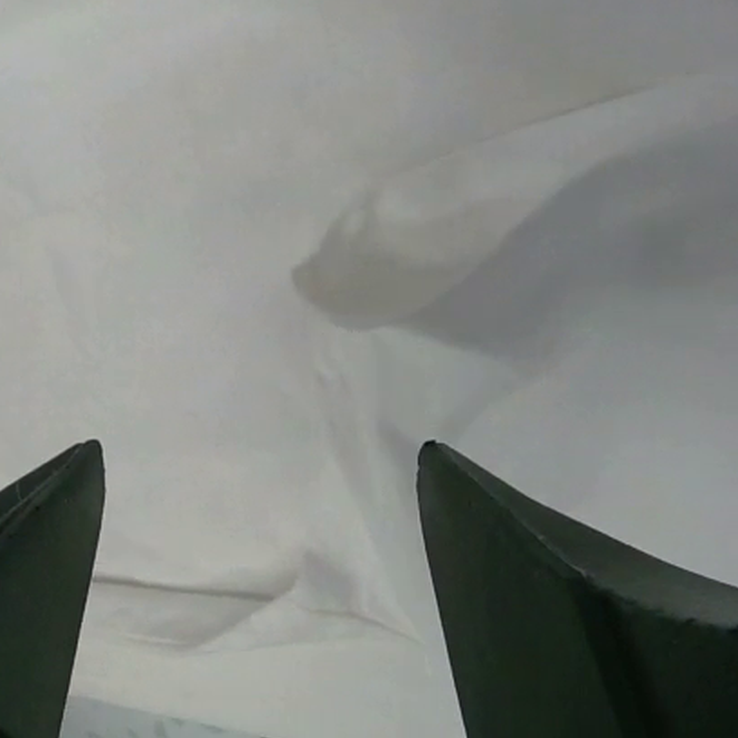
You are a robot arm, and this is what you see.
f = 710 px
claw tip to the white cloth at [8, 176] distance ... 16 centimeters.
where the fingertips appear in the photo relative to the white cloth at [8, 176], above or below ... Below.
